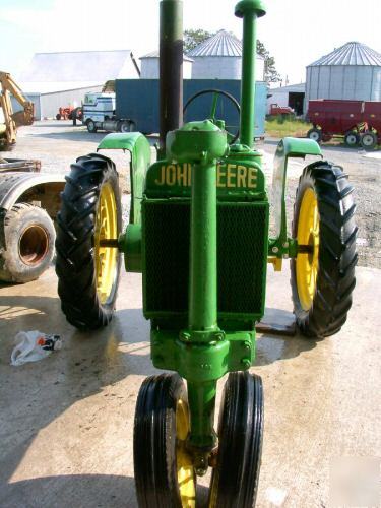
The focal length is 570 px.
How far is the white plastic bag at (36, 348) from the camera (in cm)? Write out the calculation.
Edges: (11, 353), (61, 340)
Physical span ≈ 36.2 cm
Span in the image = sqrt((61 - 11)^2 + (353 - 340)^2) = 52 px
Depth = focal length * physical span / span in the image = 570 * 36.2 / 52 = 396.8 cm
